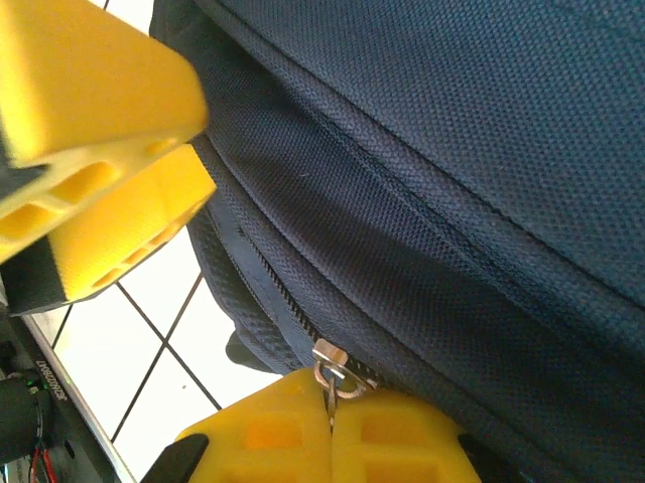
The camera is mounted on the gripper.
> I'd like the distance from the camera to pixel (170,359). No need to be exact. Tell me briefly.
Roughly 26 cm from the viewpoint.
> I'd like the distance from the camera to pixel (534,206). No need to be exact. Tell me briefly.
Roughly 6 cm from the viewpoint.
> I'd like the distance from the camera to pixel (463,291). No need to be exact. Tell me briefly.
Roughly 7 cm from the viewpoint.
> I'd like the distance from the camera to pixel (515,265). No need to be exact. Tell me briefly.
Roughly 6 cm from the viewpoint.
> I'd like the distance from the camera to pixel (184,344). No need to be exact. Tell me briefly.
Roughly 26 cm from the viewpoint.
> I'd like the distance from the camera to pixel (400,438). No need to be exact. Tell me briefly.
Roughly 6 cm from the viewpoint.
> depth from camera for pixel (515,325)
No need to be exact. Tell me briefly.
Roughly 7 cm.
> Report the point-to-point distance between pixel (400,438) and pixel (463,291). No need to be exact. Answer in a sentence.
My estimate is 3 cm.
